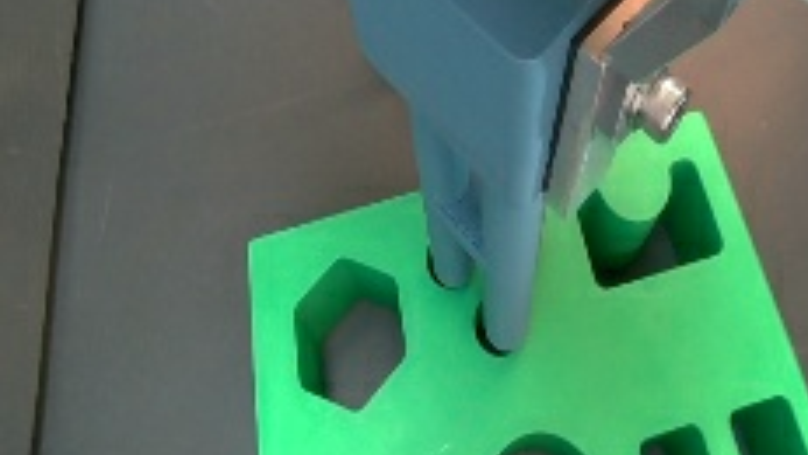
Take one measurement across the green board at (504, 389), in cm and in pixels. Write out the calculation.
Actual span ≈ 23.2 cm
Opposite edges: (256, 403), (798, 373)
Span in the image = √((798 − 256)² + (403 − 373)²) = 543 px
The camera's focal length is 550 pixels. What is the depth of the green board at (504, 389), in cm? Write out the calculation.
Distance = focal length × actual span / span in the image = 550 × 23.2 / 543 = 23.5 cm
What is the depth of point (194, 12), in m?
0.375
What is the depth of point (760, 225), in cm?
30.3
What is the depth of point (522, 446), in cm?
25.1
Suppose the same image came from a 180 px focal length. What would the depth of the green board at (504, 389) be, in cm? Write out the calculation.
Distance = focal length × actual span / span in the image = 180 × 23.2 / 543 = 7.7 cm
